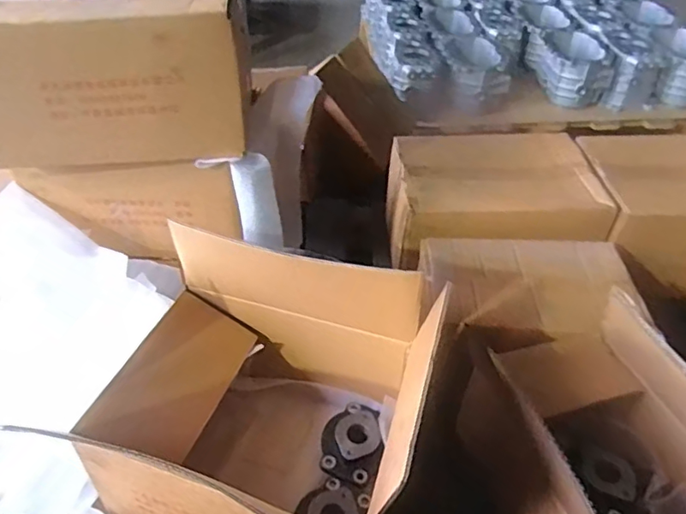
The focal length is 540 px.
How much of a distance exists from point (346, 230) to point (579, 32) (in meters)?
1.130

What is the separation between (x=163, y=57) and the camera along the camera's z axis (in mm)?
706

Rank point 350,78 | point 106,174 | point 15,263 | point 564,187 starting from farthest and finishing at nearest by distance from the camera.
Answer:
1. point 350,78
2. point 564,187
3. point 15,263
4. point 106,174

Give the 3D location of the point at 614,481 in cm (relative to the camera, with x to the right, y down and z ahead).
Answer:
(37.5, 31.4, 80.2)

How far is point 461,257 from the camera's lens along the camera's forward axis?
0.973m

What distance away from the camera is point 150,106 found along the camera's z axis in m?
0.747

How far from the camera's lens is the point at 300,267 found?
2.596 ft

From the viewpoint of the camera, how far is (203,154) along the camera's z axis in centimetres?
81.6

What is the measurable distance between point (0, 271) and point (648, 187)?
4.119 feet

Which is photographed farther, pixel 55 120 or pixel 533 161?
pixel 533 161

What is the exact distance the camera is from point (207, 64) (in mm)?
718

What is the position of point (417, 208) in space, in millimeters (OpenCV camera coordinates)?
(132, -90, 1016)

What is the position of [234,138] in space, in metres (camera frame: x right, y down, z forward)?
(-0.164, -0.177, 0.797)

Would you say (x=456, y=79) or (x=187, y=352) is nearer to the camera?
(x=187, y=352)

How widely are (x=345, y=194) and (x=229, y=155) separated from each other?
0.719 metres

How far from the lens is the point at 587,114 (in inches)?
72.61

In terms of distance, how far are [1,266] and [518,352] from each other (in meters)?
0.875

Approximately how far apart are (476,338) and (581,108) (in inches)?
51.00

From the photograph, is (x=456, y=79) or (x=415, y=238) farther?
(x=456, y=79)

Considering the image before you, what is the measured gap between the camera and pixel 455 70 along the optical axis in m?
1.671

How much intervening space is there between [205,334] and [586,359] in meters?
0.552

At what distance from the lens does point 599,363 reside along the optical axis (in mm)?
810

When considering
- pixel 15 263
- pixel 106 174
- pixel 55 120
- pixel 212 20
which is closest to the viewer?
pixel 212 20
